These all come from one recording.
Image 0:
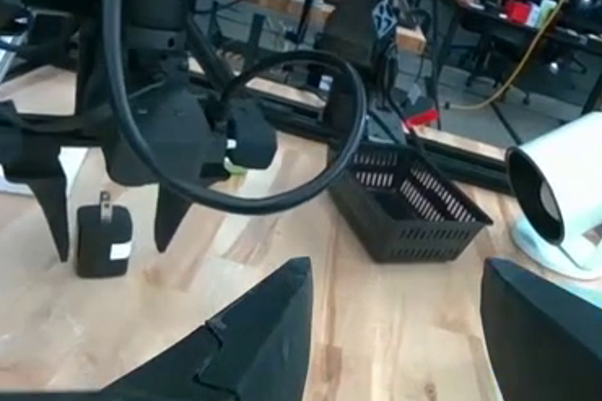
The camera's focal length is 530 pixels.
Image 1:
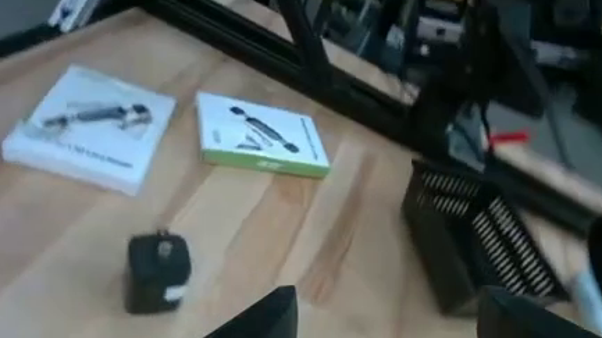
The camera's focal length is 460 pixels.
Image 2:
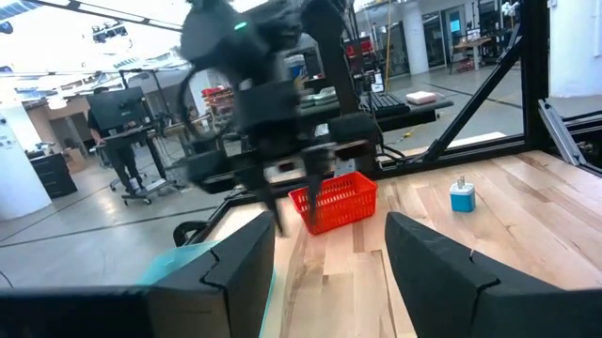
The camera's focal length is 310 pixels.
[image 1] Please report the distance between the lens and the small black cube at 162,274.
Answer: 25.0 centimeters
